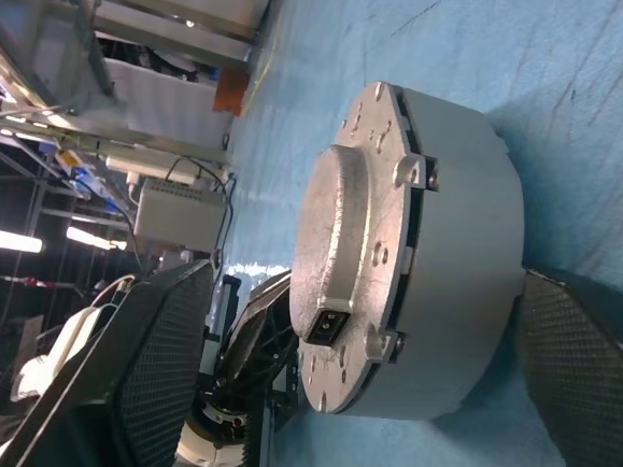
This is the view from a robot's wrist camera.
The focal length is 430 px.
**Question:** Find the depth of point (x=600, y=16).
A. 0.036 meters B. 0.097 meters C. 0.022 meters D. 0.059 meters
**Answer:** B.

**Question:** Determine the distance from point (x=576, y=167) to point (x=131, y=312).
A. 0.192 meters B. 0.099 meters C. 0.374 meters
**Answer:** B.

**Question:** depth from camera for point (x=557, y=456)
A. 0.089 meters B. 0.051 meters C. 0.154 meters D. 0.029 meters
**Answer:** A.

**Question:** Estimate the camera's range to point (x=483, y=376).
A. 0.110 meters B. 0.053 meters
**Answer:** A.

**Question:** hey which is further back, point (x=169, y=448) or point (x=570, y=115)
A. point (x=169, y=448) B. point (x=570, y=115)
**Answer:** B.

**Question:** need distance point (x=169, y=448) to point (x=557, y=456)
A. 0.020 meters B. 0.078 meters C. 0.039 meters
**Answer:** B.

**Question:** Find the distance between point (x=576, y=167) and the camera.
A. 0.212 meters B. 0.097 meters
**Answer:** B.

**Question:** Give the depth of point (x=131, y=312) relative to the camera.
A. 0.035 meters B. 0.300 meters C. 0.147 meters D. 0.072 meters
**Answer:** D.

